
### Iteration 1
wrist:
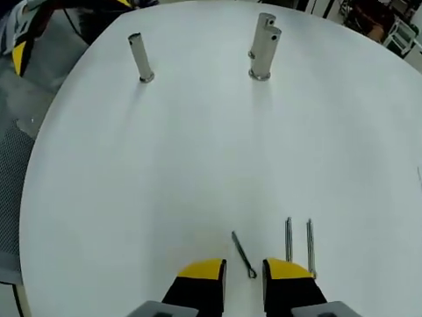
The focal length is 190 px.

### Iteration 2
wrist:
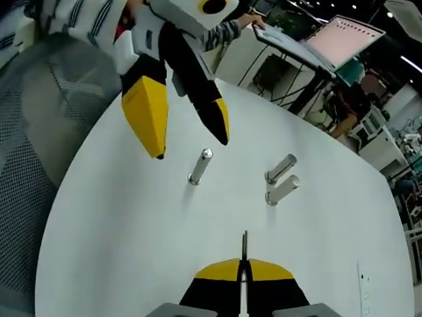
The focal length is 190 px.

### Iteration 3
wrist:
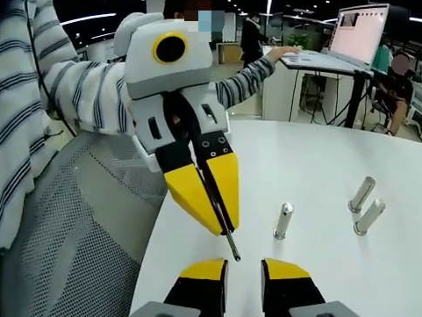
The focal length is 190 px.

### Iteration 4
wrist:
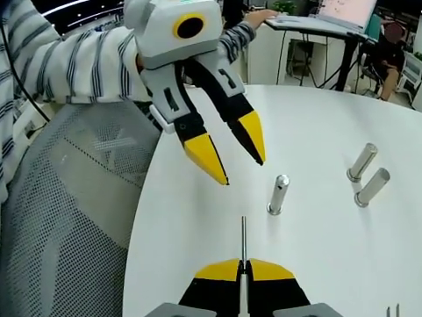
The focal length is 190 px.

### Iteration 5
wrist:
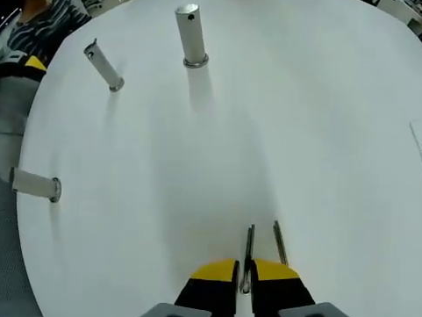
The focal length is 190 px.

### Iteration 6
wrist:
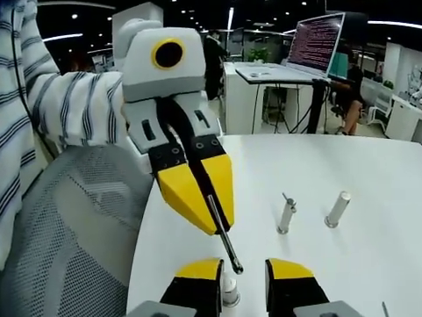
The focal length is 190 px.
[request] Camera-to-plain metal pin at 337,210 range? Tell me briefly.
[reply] I'd estimate 0.226 m.
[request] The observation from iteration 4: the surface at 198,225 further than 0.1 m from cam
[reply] Yes.
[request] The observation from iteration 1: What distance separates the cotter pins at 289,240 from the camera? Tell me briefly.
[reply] Somewhere near 0.123 m.
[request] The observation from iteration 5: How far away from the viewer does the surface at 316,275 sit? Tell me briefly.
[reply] Roughly 0.103 m from the viewpoint.
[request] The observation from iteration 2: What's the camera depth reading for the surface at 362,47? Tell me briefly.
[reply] Depth: 0.320 m.
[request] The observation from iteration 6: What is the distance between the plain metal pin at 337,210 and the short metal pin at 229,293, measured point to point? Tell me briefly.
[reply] I get 0.201 m.
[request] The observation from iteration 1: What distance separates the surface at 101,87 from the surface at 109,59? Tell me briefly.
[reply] About 0.073 m.
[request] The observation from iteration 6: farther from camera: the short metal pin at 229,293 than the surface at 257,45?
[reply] No.
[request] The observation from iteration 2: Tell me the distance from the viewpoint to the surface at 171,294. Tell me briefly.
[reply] Approximately 0.164 m.
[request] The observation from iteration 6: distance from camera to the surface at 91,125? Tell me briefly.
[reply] 0.218 m.
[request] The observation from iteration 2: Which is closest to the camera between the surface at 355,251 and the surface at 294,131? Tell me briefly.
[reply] The surface at 355,251, it seems.
